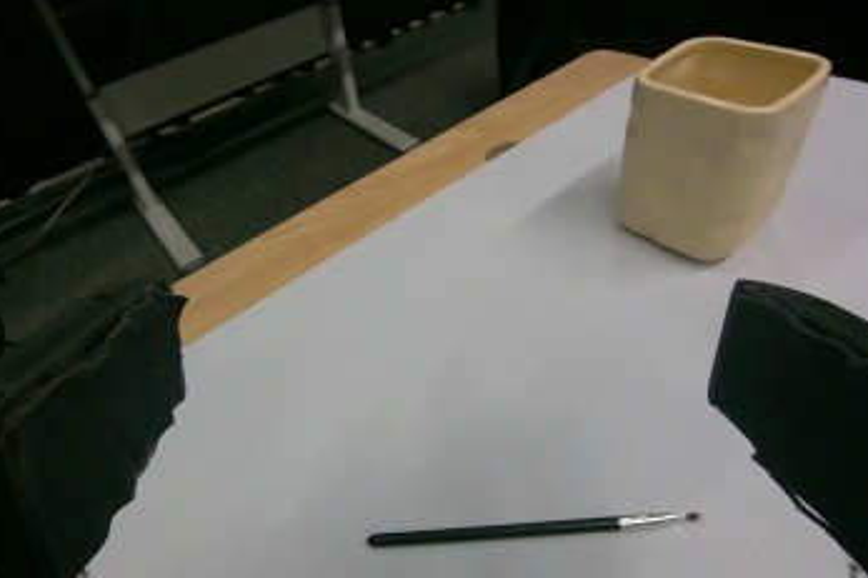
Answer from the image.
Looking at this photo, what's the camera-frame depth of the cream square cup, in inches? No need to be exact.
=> About 12 inches.
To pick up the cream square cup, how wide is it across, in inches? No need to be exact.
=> About 4 inches.
